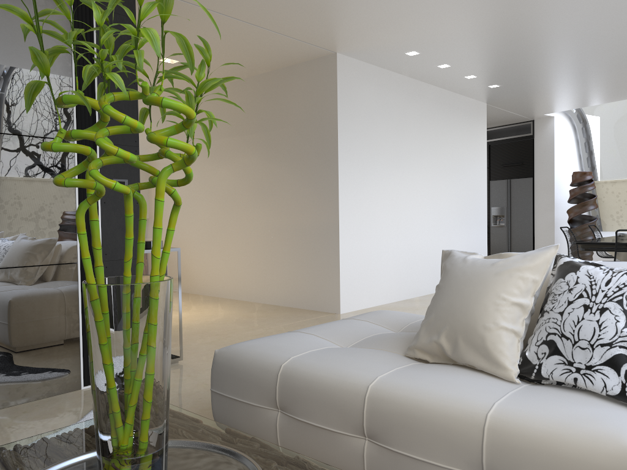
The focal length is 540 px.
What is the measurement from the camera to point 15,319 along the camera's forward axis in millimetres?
3186

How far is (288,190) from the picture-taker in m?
6.56

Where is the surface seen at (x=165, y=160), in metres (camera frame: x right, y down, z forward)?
(-2.27, -1.15, 8.31)

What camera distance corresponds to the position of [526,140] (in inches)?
416

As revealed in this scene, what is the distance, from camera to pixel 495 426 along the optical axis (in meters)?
1.67

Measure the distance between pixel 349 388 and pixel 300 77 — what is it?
4.95 metres

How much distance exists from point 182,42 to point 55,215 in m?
2.47

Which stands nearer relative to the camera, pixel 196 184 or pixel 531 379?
pixel 531 379

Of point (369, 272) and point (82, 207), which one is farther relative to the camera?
point (369, 272)

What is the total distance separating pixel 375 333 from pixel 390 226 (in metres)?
4.05

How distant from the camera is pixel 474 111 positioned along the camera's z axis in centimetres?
851

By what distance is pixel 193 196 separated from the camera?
7.85 metres

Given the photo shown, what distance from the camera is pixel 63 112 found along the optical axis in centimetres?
338

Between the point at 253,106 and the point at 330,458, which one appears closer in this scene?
the point at 330,458

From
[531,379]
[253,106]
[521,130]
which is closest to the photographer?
[531,379]

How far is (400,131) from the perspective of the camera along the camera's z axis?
695 cm

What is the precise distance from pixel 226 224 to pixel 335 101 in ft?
7.77

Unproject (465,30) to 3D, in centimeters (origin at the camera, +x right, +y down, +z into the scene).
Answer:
(149, -201, 533)

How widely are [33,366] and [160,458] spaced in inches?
95.7

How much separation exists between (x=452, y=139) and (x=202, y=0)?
15.0 ft

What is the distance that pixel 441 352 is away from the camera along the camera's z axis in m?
2.22

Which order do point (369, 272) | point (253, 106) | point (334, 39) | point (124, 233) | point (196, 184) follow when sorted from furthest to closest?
point (196, 184)
point (253, 106)
point (369, 272)
point (334, 39)
point (124, 233)

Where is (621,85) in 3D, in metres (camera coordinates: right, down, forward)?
(4.37, -2.13, 7.71)
